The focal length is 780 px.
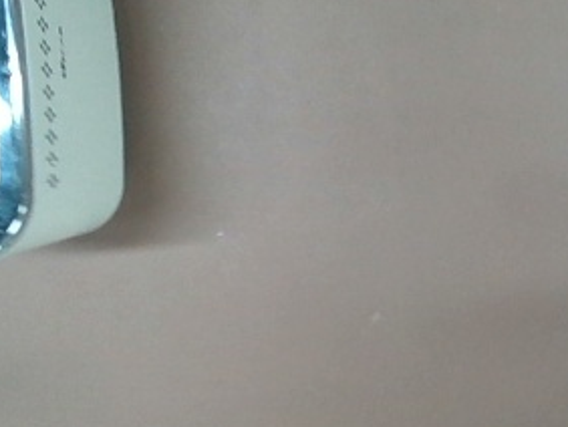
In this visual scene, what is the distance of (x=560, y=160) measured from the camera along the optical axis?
585 millimetres

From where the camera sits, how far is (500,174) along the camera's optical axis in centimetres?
59.2

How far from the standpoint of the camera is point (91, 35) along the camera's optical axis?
1.851ft

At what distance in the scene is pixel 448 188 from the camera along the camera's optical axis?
1.966ft

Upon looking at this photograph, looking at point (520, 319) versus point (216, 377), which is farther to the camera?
point (216, 377)

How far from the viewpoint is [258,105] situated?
0.616 m

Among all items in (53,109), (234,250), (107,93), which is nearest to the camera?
(53,109)

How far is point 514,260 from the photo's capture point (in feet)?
1.955

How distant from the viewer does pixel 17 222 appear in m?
0.478

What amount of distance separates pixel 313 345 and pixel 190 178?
16.4cm

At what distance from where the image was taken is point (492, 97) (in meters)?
0.589

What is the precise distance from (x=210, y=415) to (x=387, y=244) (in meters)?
0.202

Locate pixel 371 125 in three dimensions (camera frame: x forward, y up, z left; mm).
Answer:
(605, 67, -69)

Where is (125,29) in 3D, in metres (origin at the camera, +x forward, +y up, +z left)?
(0.627, 0.141, 0.120)

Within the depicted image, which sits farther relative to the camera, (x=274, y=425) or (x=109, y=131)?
(x=274, y=425)

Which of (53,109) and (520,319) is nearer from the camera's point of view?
(53,109)

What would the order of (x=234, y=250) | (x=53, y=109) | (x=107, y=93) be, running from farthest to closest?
(x=234, y=250) → (x=107, y=93) → (x=53, y=109)

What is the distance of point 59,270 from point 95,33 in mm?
196

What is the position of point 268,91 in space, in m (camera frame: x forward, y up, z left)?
(0.614, 0.093, 0.010)

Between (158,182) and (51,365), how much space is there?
0.579 ft

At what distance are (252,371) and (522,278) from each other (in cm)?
22.9

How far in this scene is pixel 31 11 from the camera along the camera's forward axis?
0.479 metres

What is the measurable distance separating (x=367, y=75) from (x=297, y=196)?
108 mm
